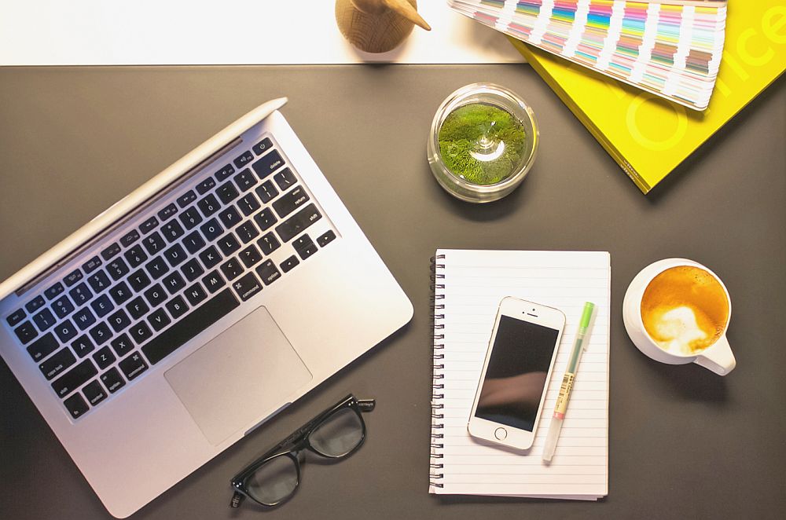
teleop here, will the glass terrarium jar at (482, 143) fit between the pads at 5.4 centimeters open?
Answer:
nope
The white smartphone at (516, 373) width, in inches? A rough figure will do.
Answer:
2
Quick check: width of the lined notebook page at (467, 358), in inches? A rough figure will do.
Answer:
6
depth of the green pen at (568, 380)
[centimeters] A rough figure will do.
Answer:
68
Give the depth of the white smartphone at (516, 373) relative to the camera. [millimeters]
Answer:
684
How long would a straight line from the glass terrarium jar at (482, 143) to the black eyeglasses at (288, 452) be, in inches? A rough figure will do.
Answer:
12
